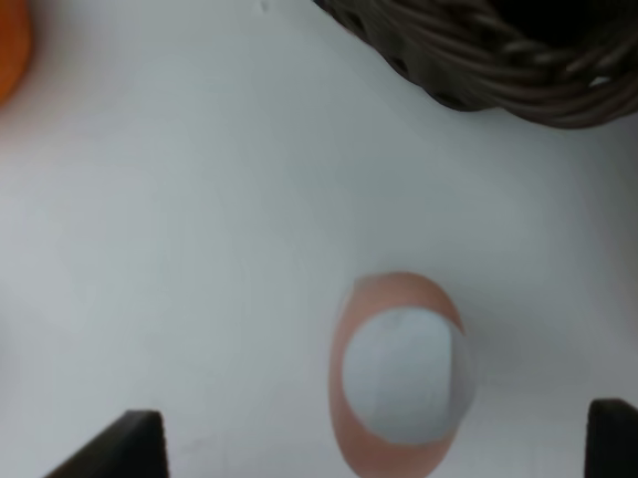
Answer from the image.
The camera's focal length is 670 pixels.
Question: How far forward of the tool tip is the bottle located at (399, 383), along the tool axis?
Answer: About 3 cm.

